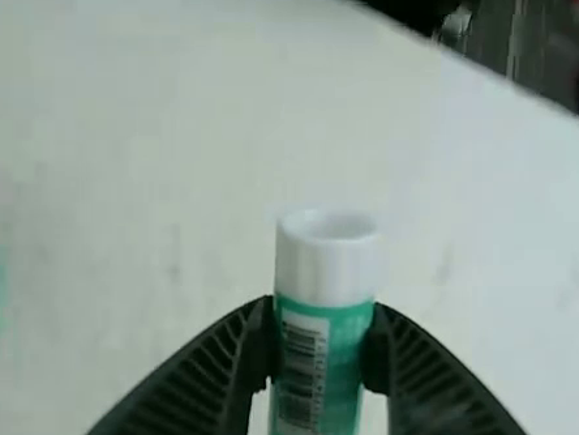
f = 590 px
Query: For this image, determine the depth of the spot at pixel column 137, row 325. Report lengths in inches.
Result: 13.6 inches
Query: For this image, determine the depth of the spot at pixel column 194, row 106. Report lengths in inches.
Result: 16.3 inches
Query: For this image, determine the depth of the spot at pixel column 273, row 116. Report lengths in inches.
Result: 16.9 inches
